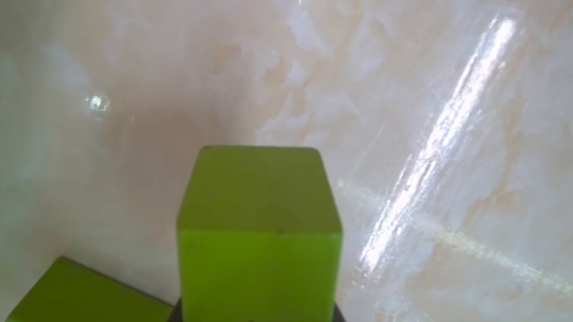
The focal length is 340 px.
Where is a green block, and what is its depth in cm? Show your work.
Position in the image: (258, 222)
Edge pixels: (181, 282), (335, 282)
Span in pixels = 335 - 181 = 154 px
Real span ~ 3.0 cm
Distance = focal length * real span / span in pixels = 340 * 3.0 / 154 = 6.6 cm
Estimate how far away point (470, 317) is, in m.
0.135
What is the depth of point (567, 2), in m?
0.104
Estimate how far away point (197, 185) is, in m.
0.071
